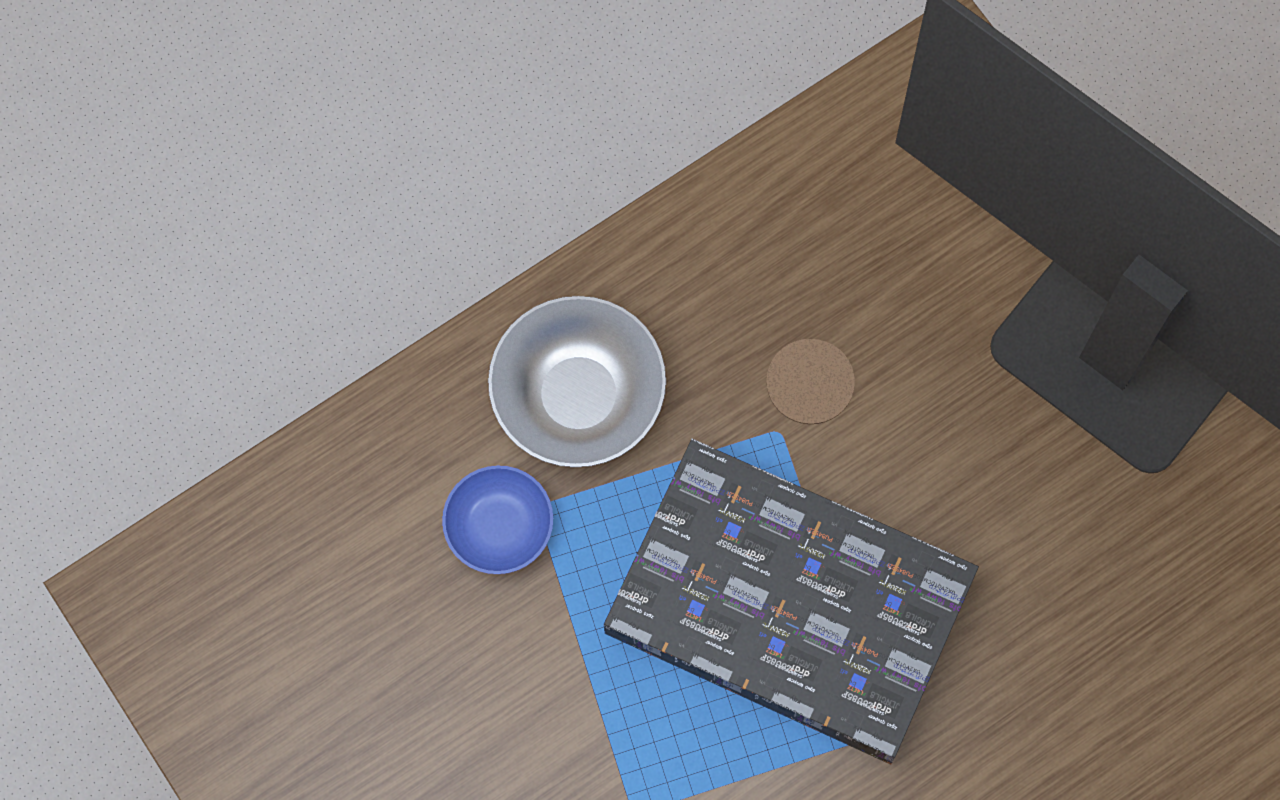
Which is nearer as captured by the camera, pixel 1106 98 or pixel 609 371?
pixel 609 371

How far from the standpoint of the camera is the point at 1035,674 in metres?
2.55

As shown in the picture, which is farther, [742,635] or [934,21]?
[742,635]

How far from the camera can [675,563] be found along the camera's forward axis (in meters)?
2.53

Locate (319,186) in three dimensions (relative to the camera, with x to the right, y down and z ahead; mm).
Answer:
(-447, -298, 3625)

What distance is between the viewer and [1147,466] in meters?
2.59

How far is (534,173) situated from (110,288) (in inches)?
23.92

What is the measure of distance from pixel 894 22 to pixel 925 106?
1270 millimetres

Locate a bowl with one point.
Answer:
(497, 519)

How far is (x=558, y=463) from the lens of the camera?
2563 millimetres

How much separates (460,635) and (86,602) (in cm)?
37.5

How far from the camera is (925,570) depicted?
8.276 ft

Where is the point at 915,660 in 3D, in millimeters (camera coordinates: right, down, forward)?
(265, 251, 2499)

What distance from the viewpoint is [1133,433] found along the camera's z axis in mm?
2603

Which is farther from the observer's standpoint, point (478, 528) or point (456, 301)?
point (456, 301)

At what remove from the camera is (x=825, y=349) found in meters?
2.64

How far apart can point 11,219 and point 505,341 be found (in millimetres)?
1274

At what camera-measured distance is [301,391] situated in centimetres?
354.7
